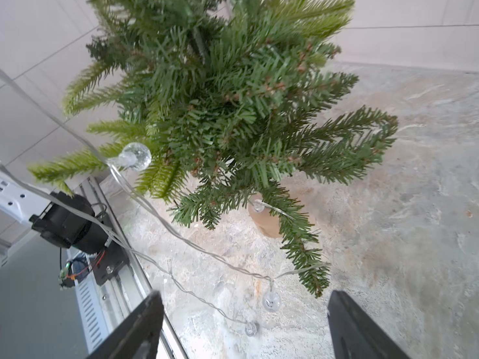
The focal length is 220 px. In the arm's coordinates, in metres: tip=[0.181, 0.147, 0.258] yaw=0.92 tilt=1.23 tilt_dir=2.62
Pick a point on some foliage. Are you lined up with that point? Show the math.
Foliage: at (221, 95)
Spot straight below the gripper: below the image
Offset right in the image ≈ -0.013 m
Offset up in the image ≈ 0.128 m
Image right, in the arm's axes = (cos(yaw), sin(yaw)) = (cos(0.92), sin(0.92)) = (0.606, 0.796)
Image up, in the arm's axes = (-sin(yaw), cos(yaw)) = (-0.796, 0.606)
Move = offset right × image right + offset up × image up = -0.013 × (0.606, 0.796) + 0.128 × (-0.796, 0.606) = (-0.110, 0.067) m
Goal = tip + move = (0.181, 0.147) + (-0.110, 0.067) = (0.071, 0.214) m
Length of the move = √((-0.110)² + 0.067²) = 0.129 m
Lined up (within 0.02 m)? 0.129 ≥ 0.02, so no
